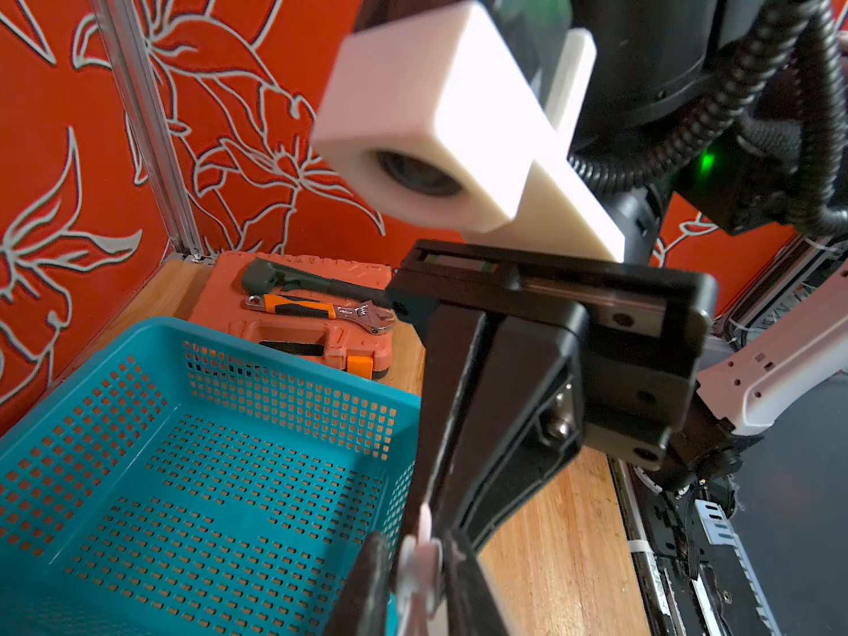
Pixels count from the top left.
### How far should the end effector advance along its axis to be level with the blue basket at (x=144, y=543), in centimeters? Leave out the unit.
18.5

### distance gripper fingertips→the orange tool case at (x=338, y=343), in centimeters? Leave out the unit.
42.8

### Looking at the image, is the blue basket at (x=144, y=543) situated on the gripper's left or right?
left

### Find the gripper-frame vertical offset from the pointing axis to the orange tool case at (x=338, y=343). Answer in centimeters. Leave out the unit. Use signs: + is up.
-15.6

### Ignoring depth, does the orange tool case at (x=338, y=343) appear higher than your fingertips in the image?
yes

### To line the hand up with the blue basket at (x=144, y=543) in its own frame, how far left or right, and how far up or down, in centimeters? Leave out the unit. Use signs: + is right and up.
[-26.5, -25.5]

